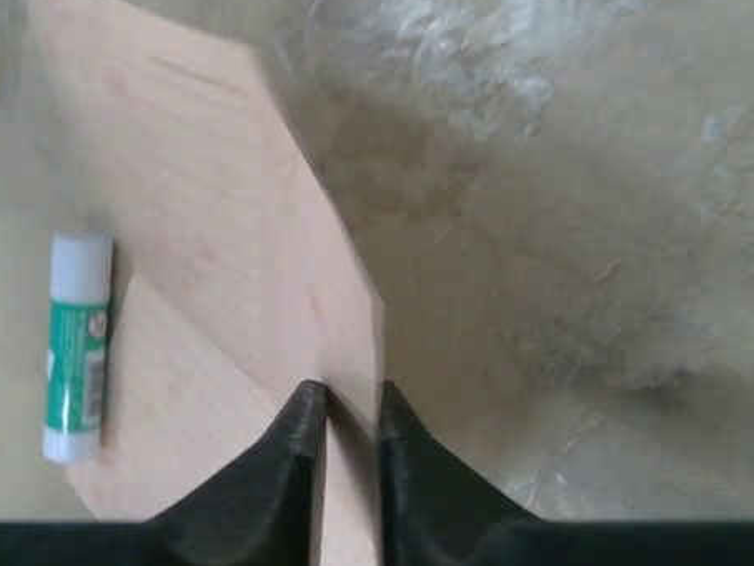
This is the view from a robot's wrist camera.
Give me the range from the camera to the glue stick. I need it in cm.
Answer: I'd estimate 24.7 centimetres.
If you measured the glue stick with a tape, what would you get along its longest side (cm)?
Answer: Somewhere around 8.1 centimetres.
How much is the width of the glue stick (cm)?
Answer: About 1.9 centimetres.
